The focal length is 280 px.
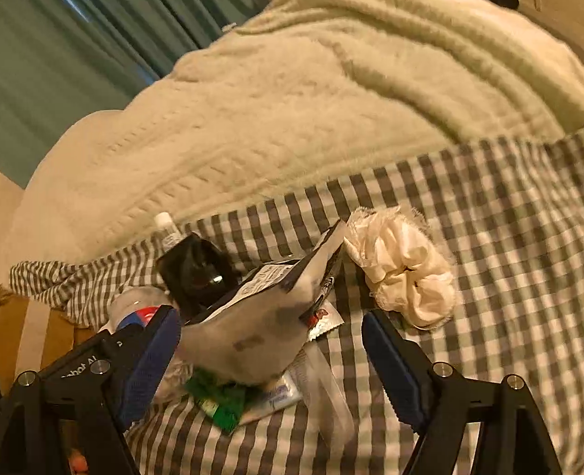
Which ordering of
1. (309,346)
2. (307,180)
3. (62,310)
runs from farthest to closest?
(62,310), (307,180), (309,346)

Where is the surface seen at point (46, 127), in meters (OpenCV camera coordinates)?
(-1.081, -0.492, 0.828)

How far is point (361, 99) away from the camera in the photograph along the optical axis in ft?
0.855

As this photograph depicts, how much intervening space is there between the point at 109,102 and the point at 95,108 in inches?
5.30

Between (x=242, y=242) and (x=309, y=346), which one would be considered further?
(x=242, y=242)

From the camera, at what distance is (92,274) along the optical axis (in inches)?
13.02

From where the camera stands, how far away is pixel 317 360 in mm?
190

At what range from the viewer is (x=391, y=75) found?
242mm

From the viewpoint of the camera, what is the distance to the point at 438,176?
0.628 feet

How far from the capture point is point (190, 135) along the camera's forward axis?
1.238 feet

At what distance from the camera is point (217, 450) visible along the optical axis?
0.160m

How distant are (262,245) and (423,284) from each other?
0.437 ft

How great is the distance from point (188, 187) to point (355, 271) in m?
0.185

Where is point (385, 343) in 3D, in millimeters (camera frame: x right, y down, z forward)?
(34, 38, 93)

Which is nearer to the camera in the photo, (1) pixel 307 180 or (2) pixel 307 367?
(2) pixel 307 367

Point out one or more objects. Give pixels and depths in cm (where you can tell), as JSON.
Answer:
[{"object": "white packet", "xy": [259, 335]}, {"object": "cream knitted blanket", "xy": [319, 102], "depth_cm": 28.8}, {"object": "cream scrunchie", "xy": [406, 267], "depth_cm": 17.2}]

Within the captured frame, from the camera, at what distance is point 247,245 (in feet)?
0.790

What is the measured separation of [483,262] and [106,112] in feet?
3.018
